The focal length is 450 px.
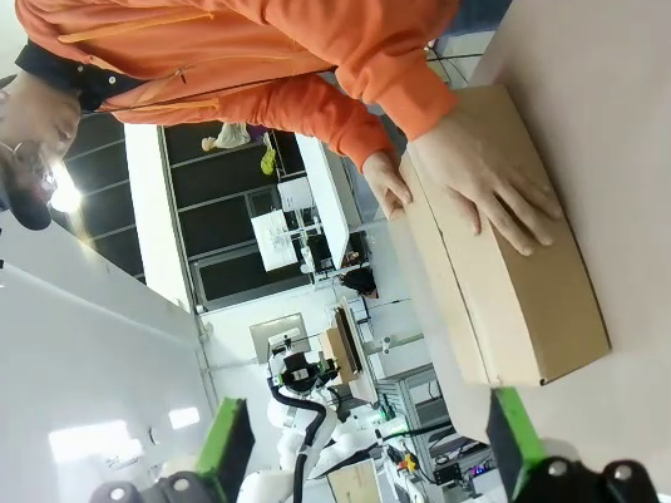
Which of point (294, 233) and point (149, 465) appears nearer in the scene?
point (149, 465)

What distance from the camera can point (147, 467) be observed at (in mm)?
2939

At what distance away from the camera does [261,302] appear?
5.497 m

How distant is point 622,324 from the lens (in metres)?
0.412

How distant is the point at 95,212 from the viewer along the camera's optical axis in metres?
4.996

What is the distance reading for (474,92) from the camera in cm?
50.3

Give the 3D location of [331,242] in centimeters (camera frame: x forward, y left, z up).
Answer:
(212.0, 1.8, 4.1)

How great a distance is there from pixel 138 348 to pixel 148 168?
2.640 metres

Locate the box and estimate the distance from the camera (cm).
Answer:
[518, 290], 44.8 cm

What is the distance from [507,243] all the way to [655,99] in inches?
8.57

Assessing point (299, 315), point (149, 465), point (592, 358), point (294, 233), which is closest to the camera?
point (592, 358)

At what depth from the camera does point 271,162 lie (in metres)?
6.015

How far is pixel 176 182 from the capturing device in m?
5.813

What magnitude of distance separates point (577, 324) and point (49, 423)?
2.650 metres

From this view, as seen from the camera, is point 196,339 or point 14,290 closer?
point 14,290

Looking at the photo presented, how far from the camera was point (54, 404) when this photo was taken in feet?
7.259

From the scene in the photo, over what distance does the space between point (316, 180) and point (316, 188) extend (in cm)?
6.8

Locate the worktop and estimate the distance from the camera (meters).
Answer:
(650,152), 0.326 meters

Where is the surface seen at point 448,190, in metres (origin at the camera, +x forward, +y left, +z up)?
(0.482, -0.123, 0.068)
